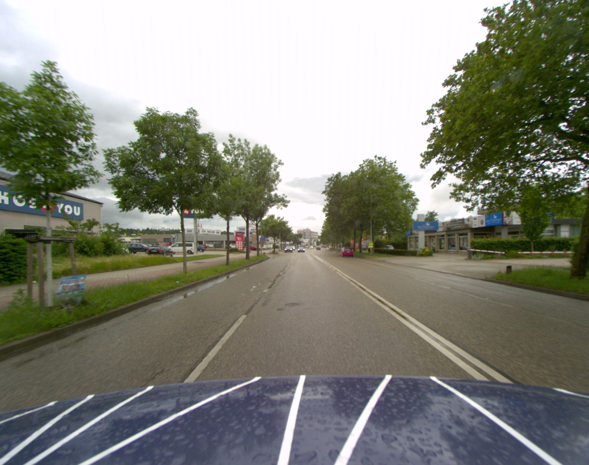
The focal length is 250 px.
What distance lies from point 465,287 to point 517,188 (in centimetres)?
664

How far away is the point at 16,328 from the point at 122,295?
313 cm

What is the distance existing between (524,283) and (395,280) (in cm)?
490

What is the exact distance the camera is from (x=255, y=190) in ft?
73.5

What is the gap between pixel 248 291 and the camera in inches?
377

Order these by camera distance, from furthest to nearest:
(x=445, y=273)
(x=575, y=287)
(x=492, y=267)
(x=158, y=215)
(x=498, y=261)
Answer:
1. (x=498, y=261)
2. (x=492, y=267)
3. (x=445, y=273)
4. (x=158, y=215)
5. (x=575, y=287)

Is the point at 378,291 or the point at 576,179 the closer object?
the point at 378,291

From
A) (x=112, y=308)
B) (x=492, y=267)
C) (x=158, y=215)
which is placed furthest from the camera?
(x=492, y=267)

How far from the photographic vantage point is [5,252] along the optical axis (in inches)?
404

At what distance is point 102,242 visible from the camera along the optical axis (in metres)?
21.2

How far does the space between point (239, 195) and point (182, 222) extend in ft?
19.4

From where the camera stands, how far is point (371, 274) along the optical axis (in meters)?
13.9

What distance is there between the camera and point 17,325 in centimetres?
470

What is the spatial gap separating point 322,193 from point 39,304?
37.1m

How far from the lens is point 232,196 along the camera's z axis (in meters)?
17.8

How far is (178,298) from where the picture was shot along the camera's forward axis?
8793mm

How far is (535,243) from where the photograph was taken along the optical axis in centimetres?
2288

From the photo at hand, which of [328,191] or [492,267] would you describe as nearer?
[492,267]

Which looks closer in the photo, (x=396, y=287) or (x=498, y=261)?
(x=396, y=287)

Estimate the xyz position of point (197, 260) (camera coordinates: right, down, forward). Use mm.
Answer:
(-10160, 2991, 26904)

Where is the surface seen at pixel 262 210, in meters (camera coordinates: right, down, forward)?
(-3.90, -2.70, 32.11)

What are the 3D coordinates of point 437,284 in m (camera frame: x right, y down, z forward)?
(6.18, 2.27, 10.61)

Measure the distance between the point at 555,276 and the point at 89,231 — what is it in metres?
26.6
